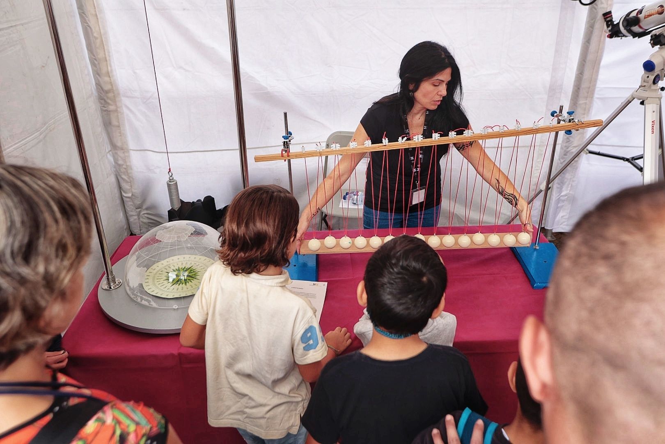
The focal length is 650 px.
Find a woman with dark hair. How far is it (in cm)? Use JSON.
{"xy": [421, 165], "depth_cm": 284.3}
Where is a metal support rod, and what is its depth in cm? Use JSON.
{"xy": [548, 180], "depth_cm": 261.5}
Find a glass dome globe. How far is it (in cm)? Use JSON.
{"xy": [170, 264], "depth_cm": 239.7}
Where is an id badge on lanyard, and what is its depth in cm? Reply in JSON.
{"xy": [416, 169], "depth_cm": 281.8}
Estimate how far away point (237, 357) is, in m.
2.069
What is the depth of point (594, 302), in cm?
112.2
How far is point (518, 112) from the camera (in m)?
3.834
